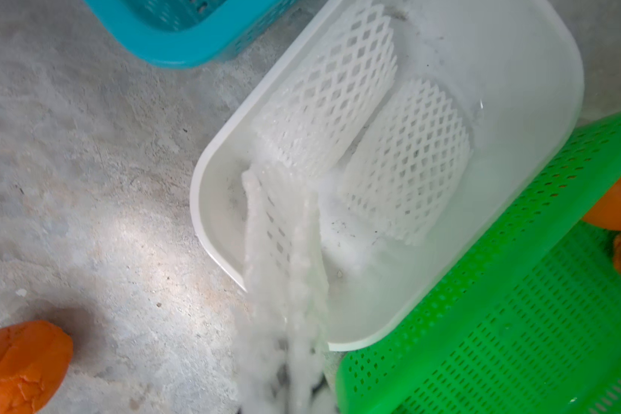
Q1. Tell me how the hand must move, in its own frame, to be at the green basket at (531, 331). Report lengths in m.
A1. 0.235 meters to the right, then 0.122 meters down, then 0.103 meters forward

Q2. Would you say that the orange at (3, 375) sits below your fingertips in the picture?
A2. yep

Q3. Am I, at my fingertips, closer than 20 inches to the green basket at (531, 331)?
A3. yep

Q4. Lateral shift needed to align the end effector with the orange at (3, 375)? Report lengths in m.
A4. 0.201 meters to the left

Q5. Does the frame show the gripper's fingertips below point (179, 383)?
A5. nope

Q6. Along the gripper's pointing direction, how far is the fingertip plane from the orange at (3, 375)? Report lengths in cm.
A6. 4.5 centimeters

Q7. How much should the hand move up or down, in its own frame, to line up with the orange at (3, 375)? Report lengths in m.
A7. 0.095 meters down

